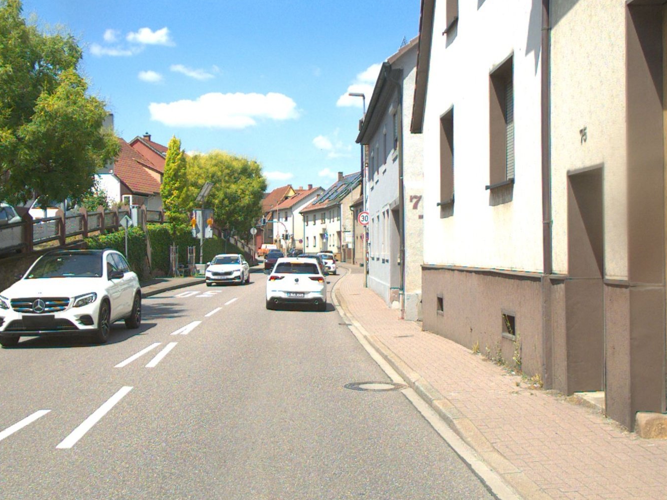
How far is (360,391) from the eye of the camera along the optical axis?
9491 mm

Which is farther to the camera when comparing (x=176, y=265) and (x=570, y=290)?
(x=176, y=265)

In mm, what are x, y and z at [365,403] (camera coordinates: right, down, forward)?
(337, 1564, 8676)

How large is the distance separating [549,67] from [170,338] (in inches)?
350

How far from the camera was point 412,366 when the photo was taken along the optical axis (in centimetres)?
1113

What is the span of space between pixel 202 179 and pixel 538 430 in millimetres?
55157

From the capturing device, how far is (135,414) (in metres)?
7.78

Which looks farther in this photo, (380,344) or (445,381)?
(380,344)

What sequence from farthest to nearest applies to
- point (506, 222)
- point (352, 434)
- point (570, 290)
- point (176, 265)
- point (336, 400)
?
point (176, 265), point (506, 222), point (336, 400), point (570, 290), point (352, 434)

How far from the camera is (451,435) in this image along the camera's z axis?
284 inches

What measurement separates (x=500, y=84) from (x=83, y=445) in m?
7.46

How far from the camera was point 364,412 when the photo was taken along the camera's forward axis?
26.5 feet

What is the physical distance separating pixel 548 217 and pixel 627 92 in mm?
1977

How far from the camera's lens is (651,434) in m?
6.69

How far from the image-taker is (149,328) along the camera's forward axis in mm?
17146

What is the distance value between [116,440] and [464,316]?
731 centimetres

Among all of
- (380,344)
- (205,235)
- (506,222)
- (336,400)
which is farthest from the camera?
(205,235)

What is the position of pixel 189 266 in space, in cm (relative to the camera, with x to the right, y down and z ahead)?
(-892, 97, 4972)

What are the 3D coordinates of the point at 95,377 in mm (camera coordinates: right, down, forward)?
(-2962, 1522, 9969)

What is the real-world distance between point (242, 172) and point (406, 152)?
44151 millimetres

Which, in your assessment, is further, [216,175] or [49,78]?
[216,175]

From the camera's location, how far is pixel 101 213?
3155cm

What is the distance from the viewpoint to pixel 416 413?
8.17 metres
